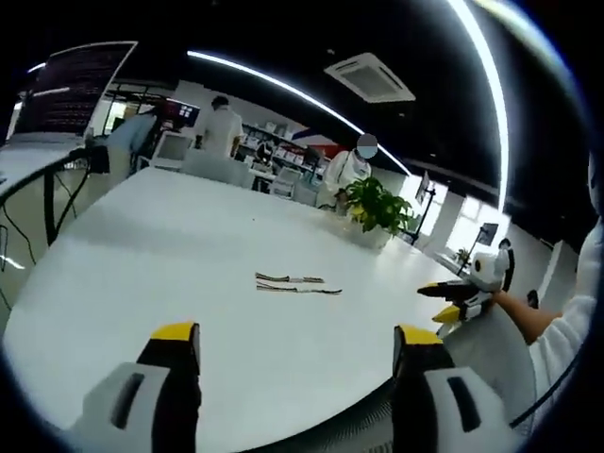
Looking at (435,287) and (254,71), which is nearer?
(435,287)

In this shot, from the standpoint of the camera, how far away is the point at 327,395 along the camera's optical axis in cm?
17.0

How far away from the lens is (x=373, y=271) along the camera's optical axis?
0.635 metres

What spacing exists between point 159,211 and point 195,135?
227.6 cm

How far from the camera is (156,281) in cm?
22.9

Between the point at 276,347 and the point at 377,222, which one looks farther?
the point at 377,222

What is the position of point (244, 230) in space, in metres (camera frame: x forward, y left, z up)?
(0.549, 0.154, 0.013)

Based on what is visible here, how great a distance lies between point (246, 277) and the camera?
0.342 meters

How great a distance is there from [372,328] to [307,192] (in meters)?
2.997

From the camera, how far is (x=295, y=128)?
5.482 metres

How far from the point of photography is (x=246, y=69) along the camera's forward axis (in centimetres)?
286.0

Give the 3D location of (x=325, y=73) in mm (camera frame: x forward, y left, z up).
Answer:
(2526, -435, 2738)

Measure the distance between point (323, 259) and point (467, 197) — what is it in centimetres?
594.3

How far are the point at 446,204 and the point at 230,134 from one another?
5678 mm

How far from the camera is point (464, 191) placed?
411.5 centimetres

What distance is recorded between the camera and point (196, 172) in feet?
3.457

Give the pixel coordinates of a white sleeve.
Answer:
(566, 326)

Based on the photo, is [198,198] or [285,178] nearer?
[198,198]
